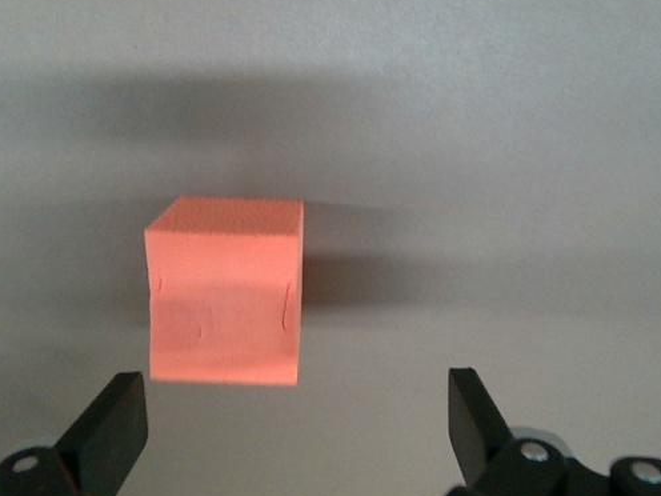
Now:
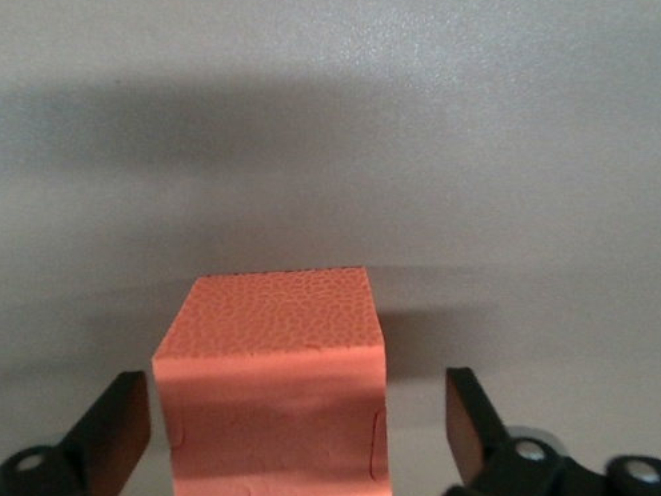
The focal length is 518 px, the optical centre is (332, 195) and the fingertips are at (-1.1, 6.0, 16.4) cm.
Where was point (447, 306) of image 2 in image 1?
[392, 255]
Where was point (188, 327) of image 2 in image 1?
[170, 218]
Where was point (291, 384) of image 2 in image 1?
[235, 257]
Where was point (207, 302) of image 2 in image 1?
[185, 207]
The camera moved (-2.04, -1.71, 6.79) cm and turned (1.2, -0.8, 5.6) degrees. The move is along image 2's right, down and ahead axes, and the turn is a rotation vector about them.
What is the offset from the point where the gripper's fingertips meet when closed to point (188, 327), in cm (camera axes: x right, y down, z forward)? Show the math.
Match in image 1: (170, 218)
Lens distortion: small
With the camera's turn undone = (170, 218) rotated by (-1.2, 0.8, -5.6) degrees = (181, 244)
Disparity in y = 244 - 327 = -83 px
Pixels from centre = 244 - 195 = 49 px
Depth = (focal length * move down - pixels from centre * move ahead) / disparity = (518 * (-1.71) - 49 * 6.79) / (-83) = (-885.78 - 332.71) / (-83) = -1218.49 / (-83) = 14.7 cm
Right of the camera = (x - centre x) * depth / focal length = (188 - 332) * 14.7 / 518 = -4.1 cm
Down from the camera = (y - centre y) * depth / focal length = (327 - 195) * 14.7 / 518 = 3.7 cm
Offset = (right, down, depth) - fingertips = (-4.1, 3.7, 14.7) - (-1.1, 6.0, 16.4) = (-3.0, -2.3, -1.7) cm
Between the fingers? no
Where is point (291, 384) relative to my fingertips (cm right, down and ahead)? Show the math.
Match in image 1: (235, 257)
Lens distortion: small
With the camera's turn undone = (235, 257) rotated by (-1.2, 0.8, -5.6) degrees = (249, 277)
Disparity in y = 277 - 384 = -107 px
Pixels from centre = 277 - 195 = 82 px
Depth = (focal length * move down - pixels from centre * move ahead) / disparity = (518 * (-1.71) - 82 * 6.79) / (-107) = (-885.78 - 556.78) / (-107) = -1442.56 / (-107) = 13.5 cm
Right of the camera = (x - centre x) * depth / focal length = (291 - 332) * 13.5 / 518 = -1.1 cm
Down from the camera = (y - centre y) * depth / focal length = (384 - 195) * 13.5 / 518 = 4.9 cm
Offset = (right, down, depth) - fingertips = (-1.1, 4.9, 13.5) - (-1.1, 6.0, 16.4) = (0.0, -1.1, -2.9) cm
Between the fingers? maybe
